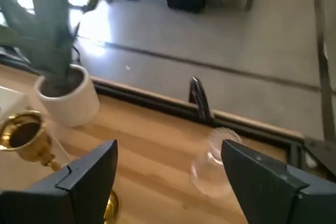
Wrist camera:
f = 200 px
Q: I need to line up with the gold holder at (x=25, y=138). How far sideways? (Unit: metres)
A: The side-to-side move that centers the gripper on the gold holder at (x=25, y=138) is 0.102 m to the left.
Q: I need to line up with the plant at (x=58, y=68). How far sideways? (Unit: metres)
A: The side-to-side move that centers the gripper on the plant at (x=58, y=68) is 0.159 m to the left.
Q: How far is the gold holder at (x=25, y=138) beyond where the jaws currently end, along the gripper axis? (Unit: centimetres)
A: Measured along the approach axis, the fingertips are short of the gold holder at (x=25, y=138) by 2.9 cm.
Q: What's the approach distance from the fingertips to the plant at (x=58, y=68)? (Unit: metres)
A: The approach-axis offset between the TCP and the plant at (x=58, y=68) is 0.213 m.
